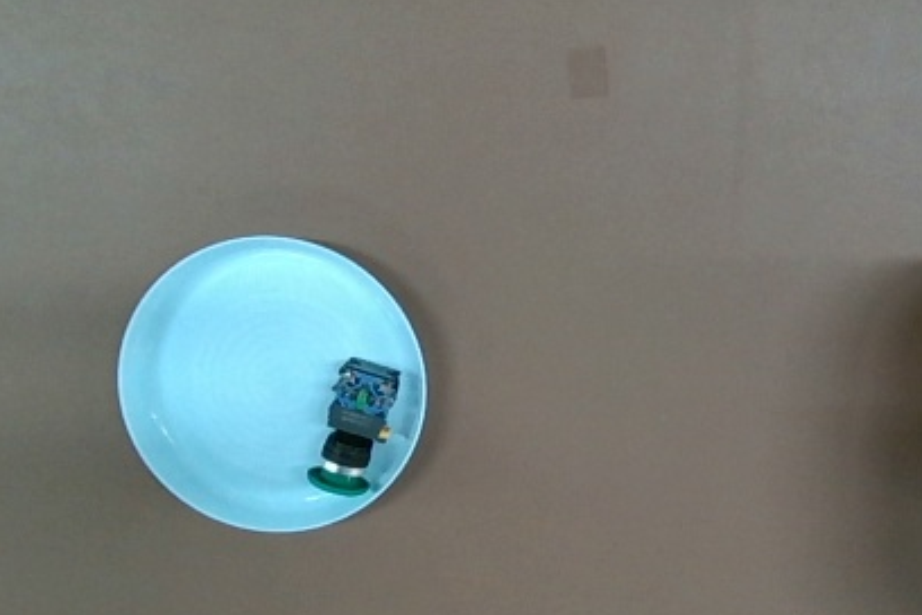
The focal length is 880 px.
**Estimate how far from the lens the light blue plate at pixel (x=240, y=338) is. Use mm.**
539 mm.

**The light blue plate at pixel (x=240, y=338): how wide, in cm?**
18.5 cm.

